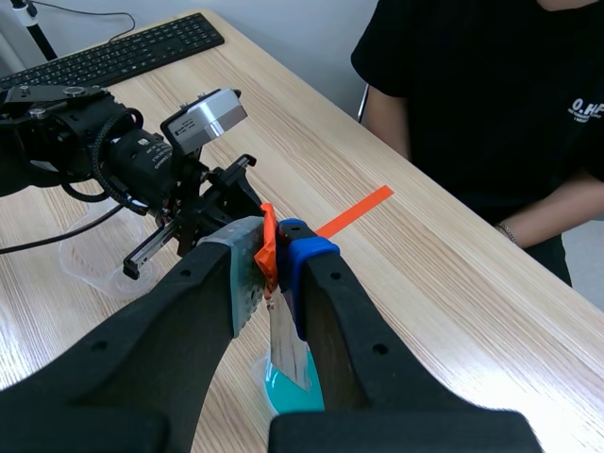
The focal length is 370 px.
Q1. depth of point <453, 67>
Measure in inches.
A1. Roughly 21.4 in

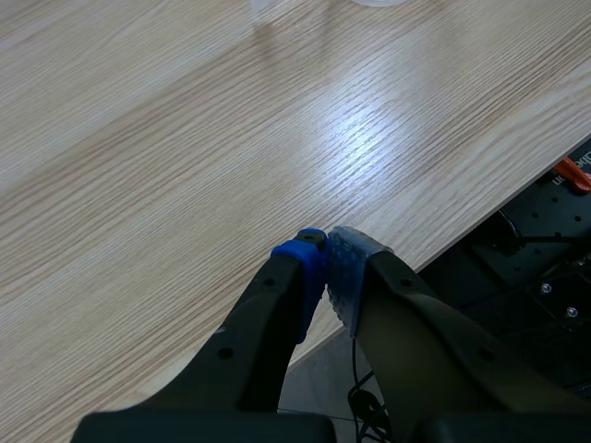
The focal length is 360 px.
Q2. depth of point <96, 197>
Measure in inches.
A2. Roughly 8.9 in

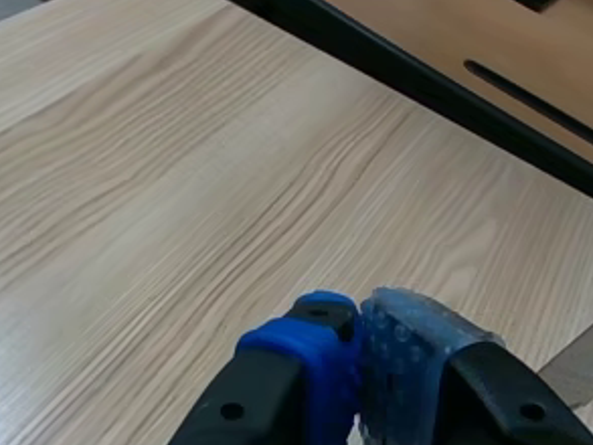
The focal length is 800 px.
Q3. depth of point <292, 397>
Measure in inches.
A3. Roughly 3.7 in

